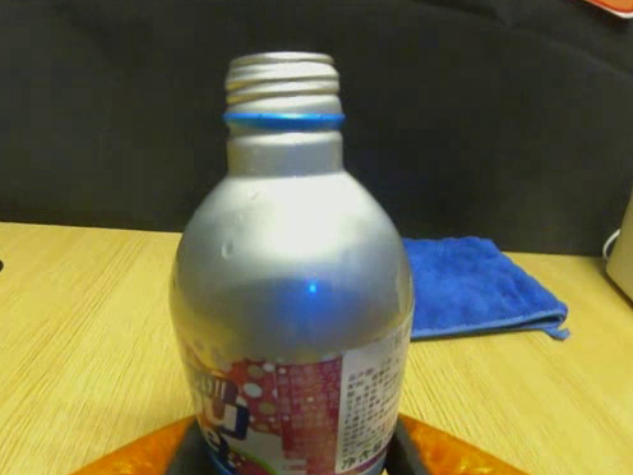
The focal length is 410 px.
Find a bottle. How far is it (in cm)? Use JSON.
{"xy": [292, 294], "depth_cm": 8.6}
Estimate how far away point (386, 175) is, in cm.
47.2
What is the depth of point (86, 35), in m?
0.363
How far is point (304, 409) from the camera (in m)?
0.093
